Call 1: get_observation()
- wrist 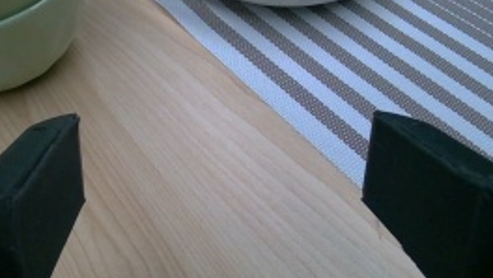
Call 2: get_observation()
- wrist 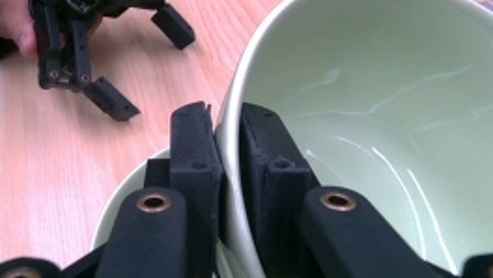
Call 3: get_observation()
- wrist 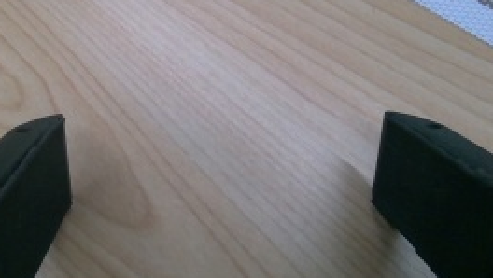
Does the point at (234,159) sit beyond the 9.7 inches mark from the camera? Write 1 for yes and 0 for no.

0

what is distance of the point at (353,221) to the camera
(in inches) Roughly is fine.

4 inches.

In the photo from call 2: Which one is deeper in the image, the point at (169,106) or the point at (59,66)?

The point at (169,106).

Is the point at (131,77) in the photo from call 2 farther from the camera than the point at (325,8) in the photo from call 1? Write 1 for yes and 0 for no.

1

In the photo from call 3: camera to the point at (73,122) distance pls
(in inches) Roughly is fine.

4 inches.

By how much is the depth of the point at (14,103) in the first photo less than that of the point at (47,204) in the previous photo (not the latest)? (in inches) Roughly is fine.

2 inches.

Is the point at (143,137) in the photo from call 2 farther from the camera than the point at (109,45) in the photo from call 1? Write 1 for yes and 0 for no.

1

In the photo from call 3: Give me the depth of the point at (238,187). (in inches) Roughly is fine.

4 inches.

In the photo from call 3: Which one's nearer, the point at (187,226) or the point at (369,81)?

The point at (187,226).

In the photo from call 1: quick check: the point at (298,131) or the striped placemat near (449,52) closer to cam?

The point at (298,131).

